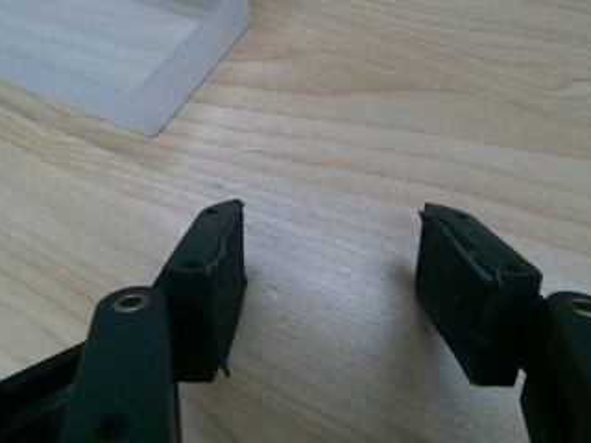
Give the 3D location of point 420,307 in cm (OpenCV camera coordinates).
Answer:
(3.3, 2.3, 10.6)

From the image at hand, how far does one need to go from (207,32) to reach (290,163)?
5.6 cm

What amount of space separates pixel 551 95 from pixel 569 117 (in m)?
0.01

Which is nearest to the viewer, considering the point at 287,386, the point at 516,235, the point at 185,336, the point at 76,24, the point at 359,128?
the point at 185,336

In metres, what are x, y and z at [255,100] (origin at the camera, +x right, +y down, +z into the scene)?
(-0.014, -0.043, 0.142)

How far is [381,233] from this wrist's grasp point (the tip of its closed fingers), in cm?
1.6

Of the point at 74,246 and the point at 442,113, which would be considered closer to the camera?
the point at 74,246

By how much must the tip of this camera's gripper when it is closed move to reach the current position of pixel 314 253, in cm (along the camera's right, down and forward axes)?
(-0.4, 0.3, 0.1)

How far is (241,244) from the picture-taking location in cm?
9.2

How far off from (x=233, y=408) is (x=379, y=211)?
6.7cm

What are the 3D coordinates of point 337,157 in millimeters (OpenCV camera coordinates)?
(13, -21, 130)

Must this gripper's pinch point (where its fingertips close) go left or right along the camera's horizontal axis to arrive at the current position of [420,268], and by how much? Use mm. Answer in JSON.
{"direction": "right", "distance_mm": 21}

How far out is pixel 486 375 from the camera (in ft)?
0.24

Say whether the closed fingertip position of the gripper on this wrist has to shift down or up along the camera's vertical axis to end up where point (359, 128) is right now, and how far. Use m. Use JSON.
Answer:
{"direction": "up", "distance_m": 0.038}

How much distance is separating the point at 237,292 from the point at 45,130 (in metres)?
0.10

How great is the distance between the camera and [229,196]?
0.402 ft

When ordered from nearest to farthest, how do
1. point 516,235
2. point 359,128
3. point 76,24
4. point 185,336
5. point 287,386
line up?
point 185,336, point 287,386, point 516,235, point 359,128, point 76,24

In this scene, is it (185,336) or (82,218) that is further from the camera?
(82,218)

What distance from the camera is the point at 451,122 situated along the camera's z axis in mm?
138

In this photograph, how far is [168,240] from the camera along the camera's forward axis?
115 mm

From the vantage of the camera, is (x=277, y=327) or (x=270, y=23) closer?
(x=277, y=327)

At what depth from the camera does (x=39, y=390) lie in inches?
2.41

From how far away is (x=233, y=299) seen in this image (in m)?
0.08

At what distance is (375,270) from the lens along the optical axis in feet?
0.36

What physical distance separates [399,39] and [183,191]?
0.344 ft

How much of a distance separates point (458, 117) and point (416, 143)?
0.02 meters

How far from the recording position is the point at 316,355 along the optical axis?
0.327 feet
